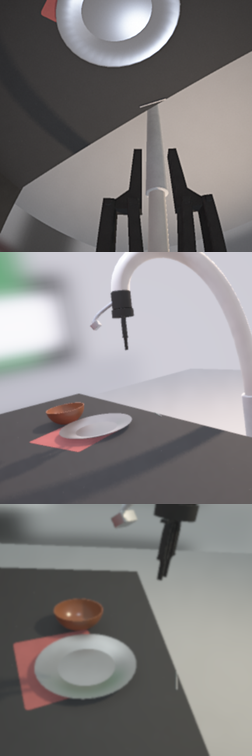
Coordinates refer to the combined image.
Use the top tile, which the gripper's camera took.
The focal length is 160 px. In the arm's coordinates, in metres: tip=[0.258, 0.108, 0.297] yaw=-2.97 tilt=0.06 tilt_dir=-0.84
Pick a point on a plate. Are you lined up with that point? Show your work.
Plate: pixel (116, 28)
Going straight down, the gripper lands at: (150, 72)
Offset right in the picture ≈ -0.072 m
Offset up in the picture ≈ 0.103 m
Picture right, in the arm's axes = (cos(yaw), sin(yaw)) = (cos(-2.97), sin(-2.97)) = (-0.985, -0.171)
Picture up, in the arm's axes = (-sin(yaw), cos(yaw)) = (0.171, -0.985)
Move = offset right × picture right + offset up × picture up = -0.072 × (-0.985, -0.171) + 0.103 × (0.171, -0.985) = (0.089, -0.089) m
Target = tip + move = (0.258, 0.108) + (0.089, -0.089) = (0.347, 0.019) m
Length of the move = √(0.089² + (-0.089)²) = 0.126 m
Lined up (within 0.02 m)? 0.126 ≥ 0.02, so no
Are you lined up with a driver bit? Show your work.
Driver bit: pixel (153, 102)
Going straight down, the gripper lands at: (150, 72)
Offset right in the picture ≈ 0.007 m
Offset up in the picture ≈ -0.076 m
Picture right, in the arm's axes = (cos(yaw), sin(yaw)) = (cos(-2.97), sin(-2.97)) = (-0.985, -0.171)
Picture up, in the arm's axes = (-sin(yaw), cos(yaw)) = (0.171, -0.985)
Move = offset right × picture right + offset up × picture up = 0.007 × (-0.985, -0.171) + (-0.076) × (0.171, -0.985) = (-0.020, 0.074) m
Target = tip + move = (0.258, 0.108) + (-0.020, 0.074) = (0.238, 0.182) m
Length of the move = √((-0.020)² + 0.074²) = 0.077 m
Lined up (within 0.02 m)? 0.077 ≥ 0.02, so no
